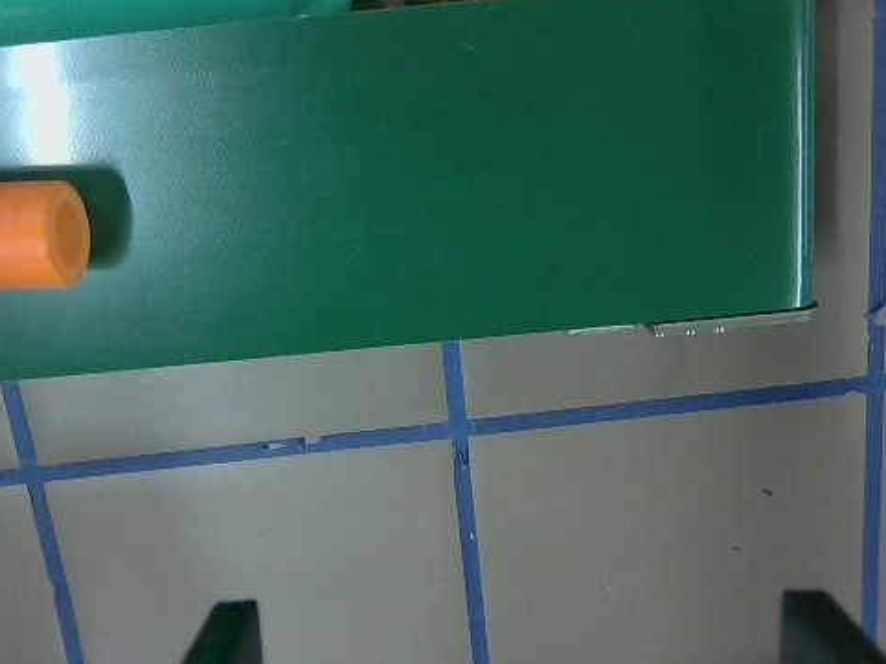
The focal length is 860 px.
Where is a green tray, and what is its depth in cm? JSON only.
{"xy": [568, 159], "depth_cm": 38.1}
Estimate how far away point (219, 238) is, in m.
0.39
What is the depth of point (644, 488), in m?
0.50
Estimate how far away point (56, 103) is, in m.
0.37
